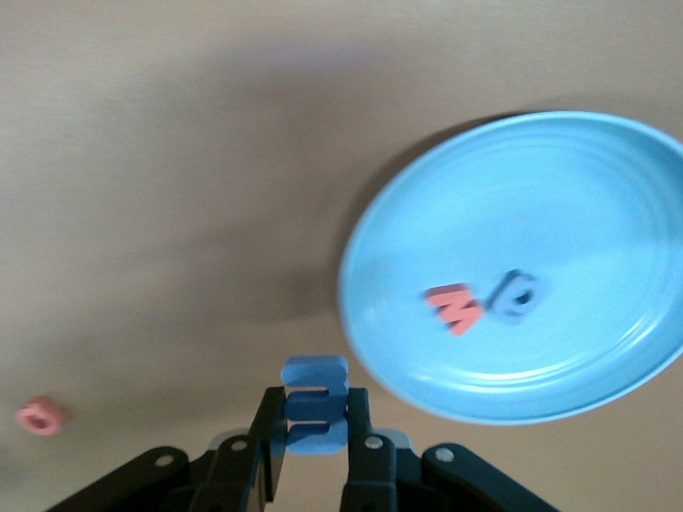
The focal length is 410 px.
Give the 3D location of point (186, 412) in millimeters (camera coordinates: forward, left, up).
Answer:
(329, 126, -124)

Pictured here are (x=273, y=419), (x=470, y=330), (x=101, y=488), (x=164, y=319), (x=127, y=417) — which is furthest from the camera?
(x=127, y=417)

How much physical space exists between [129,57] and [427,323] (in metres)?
0.221

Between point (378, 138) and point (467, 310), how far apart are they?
11.4cm

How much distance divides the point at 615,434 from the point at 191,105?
362 millimetres

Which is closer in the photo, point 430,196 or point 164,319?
point 430,196

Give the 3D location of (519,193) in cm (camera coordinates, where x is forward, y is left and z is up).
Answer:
(21.7, -9.3, 3.4)

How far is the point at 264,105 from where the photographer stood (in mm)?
209

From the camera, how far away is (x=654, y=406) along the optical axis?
28.7 centimetres

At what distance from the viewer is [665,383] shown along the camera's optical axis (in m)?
0.276

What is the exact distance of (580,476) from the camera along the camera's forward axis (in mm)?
329

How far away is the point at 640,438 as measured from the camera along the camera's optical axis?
0.994 ft

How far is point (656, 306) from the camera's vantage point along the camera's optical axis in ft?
0.773

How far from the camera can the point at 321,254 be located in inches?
9.79

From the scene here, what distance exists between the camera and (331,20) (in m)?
0.189

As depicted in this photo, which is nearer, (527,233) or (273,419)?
(273,419)

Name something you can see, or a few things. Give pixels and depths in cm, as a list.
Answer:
- blue letter (518,297): 24.7 cm

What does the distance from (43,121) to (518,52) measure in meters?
0.247
